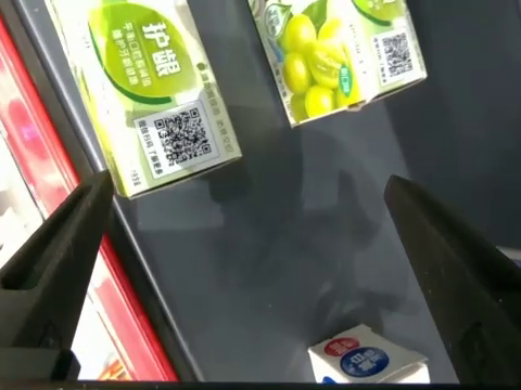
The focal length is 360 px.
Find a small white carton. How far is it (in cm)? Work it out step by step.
Location: (365, 363)
Endpoints: (308, 354), (419, 354)
Size in pixels = 419 − 308 = 111 px
Actual size ≈ 5.2 cm
Distance = focal length × actual size ÷ size in pixels = 360 × 5.2 ÷ 111 = 16.9 cm
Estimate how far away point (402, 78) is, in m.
0.141
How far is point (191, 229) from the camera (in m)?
0.170
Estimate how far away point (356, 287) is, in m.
0.200
